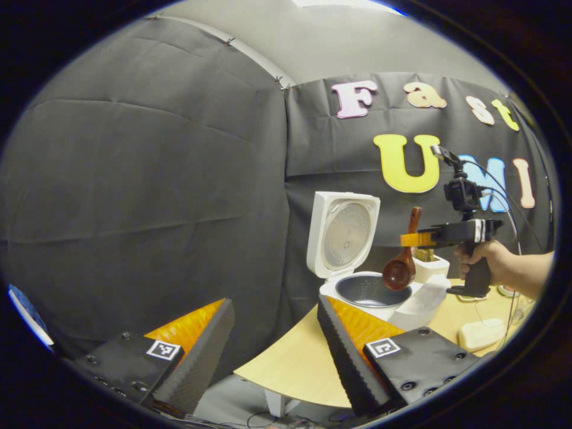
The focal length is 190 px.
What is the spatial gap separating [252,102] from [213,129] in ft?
1.292

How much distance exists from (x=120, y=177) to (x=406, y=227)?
1153mm

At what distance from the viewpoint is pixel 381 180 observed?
863mm

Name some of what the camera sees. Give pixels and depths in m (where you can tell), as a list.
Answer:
- white rice cooker (370,298): 0.543 m
- wooden spoon (400,268)

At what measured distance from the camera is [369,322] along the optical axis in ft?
0.304

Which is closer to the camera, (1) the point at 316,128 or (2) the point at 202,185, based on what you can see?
(2) the point at 202,185

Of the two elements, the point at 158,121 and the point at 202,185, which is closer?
the point at 158,121

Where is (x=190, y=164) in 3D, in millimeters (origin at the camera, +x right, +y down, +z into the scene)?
(-329, -201, 580)

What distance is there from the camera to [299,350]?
37.4 cm

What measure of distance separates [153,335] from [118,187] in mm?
507

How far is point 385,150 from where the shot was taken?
831mm

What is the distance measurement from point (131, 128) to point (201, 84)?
39.4 centimetres

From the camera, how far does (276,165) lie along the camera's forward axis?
3.448ft

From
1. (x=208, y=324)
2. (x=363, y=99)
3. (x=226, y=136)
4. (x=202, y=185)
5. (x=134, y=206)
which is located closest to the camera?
(x=208, y=324)

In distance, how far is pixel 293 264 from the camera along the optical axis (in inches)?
43.36

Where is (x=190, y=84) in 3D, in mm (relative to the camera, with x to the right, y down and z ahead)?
(-361, -586, 506)

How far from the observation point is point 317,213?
461 mm

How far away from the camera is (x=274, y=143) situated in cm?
104.8
